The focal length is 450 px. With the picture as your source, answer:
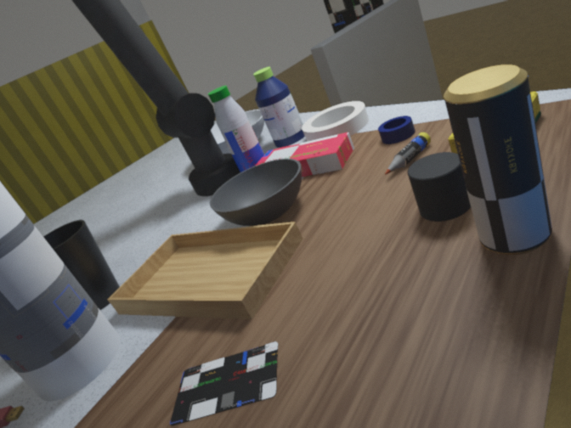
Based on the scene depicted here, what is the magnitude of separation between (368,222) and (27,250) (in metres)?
0.315

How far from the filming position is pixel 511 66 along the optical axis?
30.2 cm

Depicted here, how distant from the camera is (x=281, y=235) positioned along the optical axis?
1.641ft

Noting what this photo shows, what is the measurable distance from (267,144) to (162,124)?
0.673 feet

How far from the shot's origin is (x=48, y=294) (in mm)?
399

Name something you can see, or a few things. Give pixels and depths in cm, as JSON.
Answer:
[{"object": "box", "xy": [316, 154], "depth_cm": 61.6}, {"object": "bottle", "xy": [278, 109], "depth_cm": 75.0}]

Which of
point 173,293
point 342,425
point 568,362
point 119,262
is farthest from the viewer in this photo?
point 568,362

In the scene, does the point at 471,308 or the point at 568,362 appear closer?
the point at 471,308

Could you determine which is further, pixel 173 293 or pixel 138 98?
pixel 138 98

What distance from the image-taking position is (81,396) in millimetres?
415

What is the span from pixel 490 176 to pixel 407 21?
5.156ft

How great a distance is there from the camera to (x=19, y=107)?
974 mm

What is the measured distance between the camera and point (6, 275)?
37.4cm

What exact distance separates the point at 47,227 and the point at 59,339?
62.7 cm

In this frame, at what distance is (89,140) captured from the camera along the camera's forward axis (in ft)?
3.512

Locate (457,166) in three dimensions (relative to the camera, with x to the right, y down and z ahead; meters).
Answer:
(0.151, -0.042, 0.397)

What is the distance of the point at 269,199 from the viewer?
1.676 ft

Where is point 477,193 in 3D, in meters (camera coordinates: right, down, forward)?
(0.140, -0.015, 0.330)
